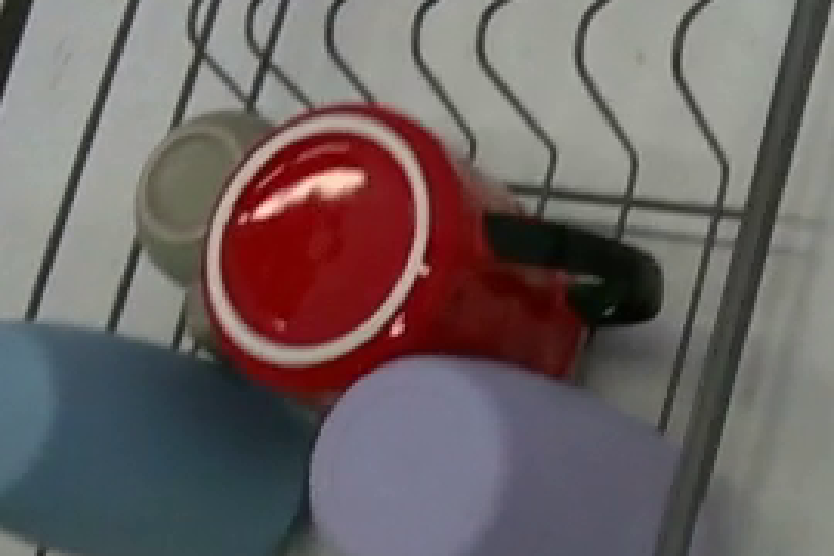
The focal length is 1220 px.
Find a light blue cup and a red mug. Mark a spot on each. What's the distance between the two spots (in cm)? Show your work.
Light blue cup: at (118, 452), depth ≈ 33.2 cm
Red mug: at (356, 251), depth ≈ 31.5 cm
Difference in the image plane ≈ 8.6 cm
Depth difference = 33.2 − 31.5 = 1.7 cm
Total distance = √(difference in the image plane² + depth difference²) = √(8.6² + 1.7²) = 8.8 cm
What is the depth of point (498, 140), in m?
0.434
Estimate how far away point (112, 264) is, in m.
0.494
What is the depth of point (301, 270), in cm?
32.1
